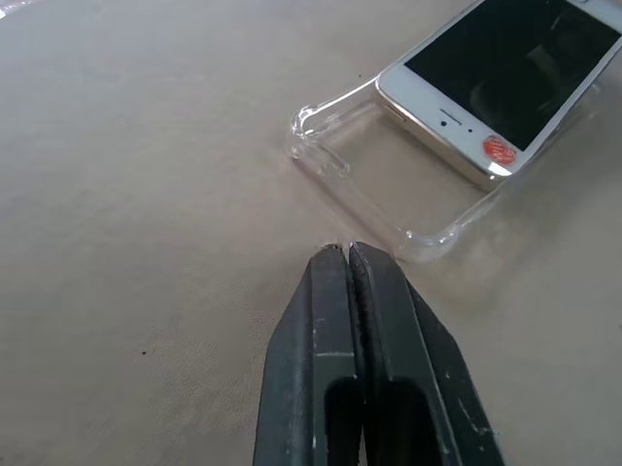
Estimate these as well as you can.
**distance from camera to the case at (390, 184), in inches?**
4.9 inches

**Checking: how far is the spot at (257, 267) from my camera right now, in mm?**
102 millimeters

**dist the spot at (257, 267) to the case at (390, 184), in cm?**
5.2 centimeters

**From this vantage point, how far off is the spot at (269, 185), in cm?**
11.8 centimeters

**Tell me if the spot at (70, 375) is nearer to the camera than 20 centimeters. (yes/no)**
Yes

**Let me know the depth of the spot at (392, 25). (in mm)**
169 millimeters

